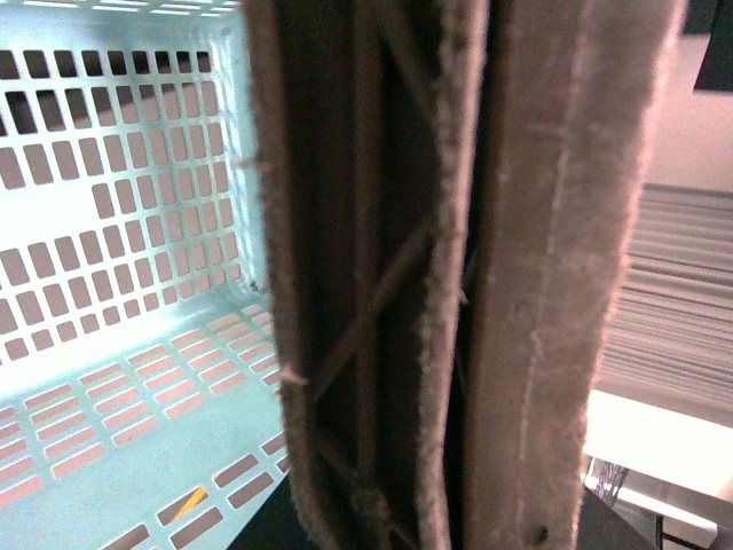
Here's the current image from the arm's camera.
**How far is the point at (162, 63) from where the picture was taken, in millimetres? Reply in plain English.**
The distance from the camera to the point at (162, 63) is 289mm.

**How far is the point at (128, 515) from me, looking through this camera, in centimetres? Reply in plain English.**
The point at (128, 515) sits 22cm from the camera.

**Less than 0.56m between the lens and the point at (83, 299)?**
yes

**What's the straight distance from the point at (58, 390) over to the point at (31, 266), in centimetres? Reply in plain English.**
A straight line from the point at (58, 390) to the point at (31, 266) would be 8cm long.

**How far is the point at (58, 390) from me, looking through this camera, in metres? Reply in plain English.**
The camera is separated from the point at (58, 390) by 0.29m.

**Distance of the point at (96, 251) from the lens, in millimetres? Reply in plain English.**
The point at (96, 251) lies at roughly 291mm from the camera.

